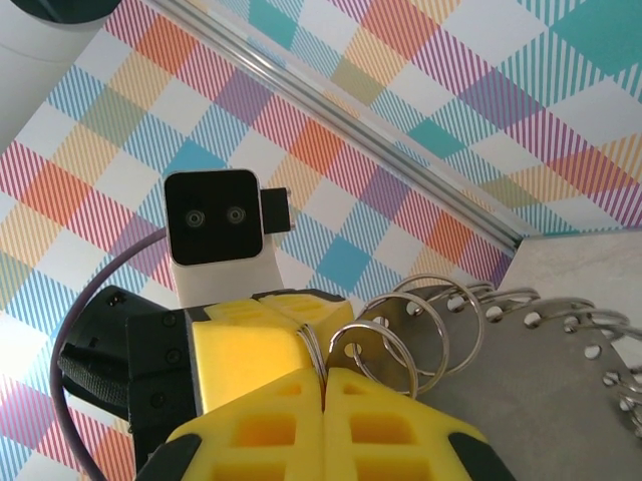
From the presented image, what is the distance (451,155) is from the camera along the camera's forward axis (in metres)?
0.731

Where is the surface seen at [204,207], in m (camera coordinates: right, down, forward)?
(-0.050, -0.015, 0.177)

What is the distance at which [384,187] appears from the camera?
2.741 feet

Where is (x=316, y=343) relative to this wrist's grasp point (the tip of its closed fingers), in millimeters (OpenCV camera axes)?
(-1, -10, 3)

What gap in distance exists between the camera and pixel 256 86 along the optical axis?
0.789 meters

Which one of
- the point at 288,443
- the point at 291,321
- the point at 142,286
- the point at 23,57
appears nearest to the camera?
the point at 288,443

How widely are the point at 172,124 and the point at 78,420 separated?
0.562 metres

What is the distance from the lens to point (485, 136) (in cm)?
62.6

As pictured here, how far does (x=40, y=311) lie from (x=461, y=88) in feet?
2.568

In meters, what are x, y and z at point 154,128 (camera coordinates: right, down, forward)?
(-0.306, -0.215, 0.744)

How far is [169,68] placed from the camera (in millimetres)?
754

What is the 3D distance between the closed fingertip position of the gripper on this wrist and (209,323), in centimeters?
4.0

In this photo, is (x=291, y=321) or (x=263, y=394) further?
(x=291, y=321)

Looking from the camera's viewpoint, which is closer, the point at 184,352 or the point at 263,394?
the point at 263,394

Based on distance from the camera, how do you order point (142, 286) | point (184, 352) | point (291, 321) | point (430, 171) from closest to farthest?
point (291, 321) < point (184, 352) < point (142, 286) < point (430, 171)

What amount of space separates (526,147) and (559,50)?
0.191m

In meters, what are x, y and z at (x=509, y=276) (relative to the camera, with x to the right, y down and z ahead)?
(0.394, 0.070, 0.801)

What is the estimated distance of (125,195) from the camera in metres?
0.727

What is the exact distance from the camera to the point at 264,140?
30.98 inches

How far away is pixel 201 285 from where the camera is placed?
179mm

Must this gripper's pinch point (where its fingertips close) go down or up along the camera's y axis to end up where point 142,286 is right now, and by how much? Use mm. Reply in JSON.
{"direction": "down", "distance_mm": 47}

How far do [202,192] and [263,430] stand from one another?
0.414 ft

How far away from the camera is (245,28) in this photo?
2.359 feet

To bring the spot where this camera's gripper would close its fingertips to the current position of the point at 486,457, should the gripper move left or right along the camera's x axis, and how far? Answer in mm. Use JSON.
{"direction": "right", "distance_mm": 23}

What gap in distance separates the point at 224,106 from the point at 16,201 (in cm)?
40.8

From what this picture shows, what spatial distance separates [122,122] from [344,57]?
426 millimetres

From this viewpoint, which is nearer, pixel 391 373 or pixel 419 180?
pixel 391 373
